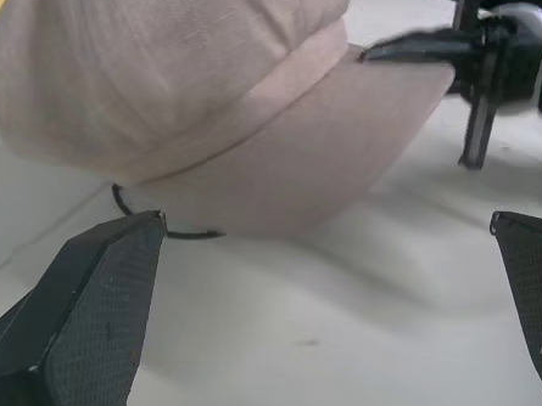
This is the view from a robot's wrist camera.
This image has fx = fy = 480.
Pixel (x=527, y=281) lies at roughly 3.5 in from the camera.
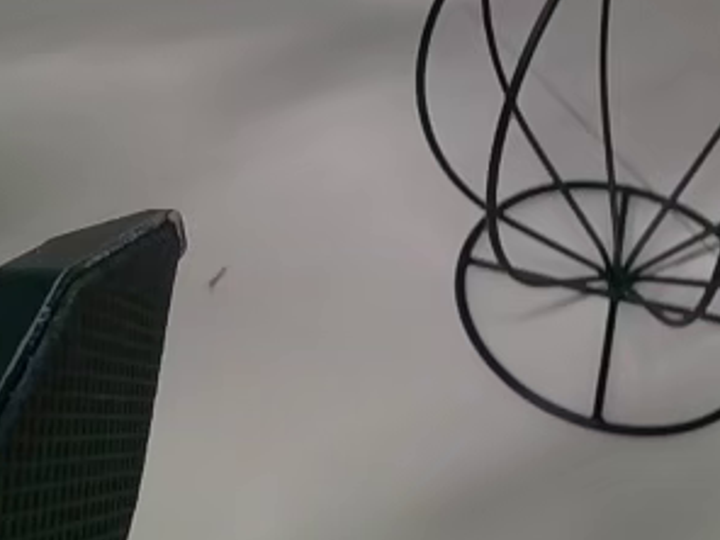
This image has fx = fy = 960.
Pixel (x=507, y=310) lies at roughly 14.2 in from the camera.
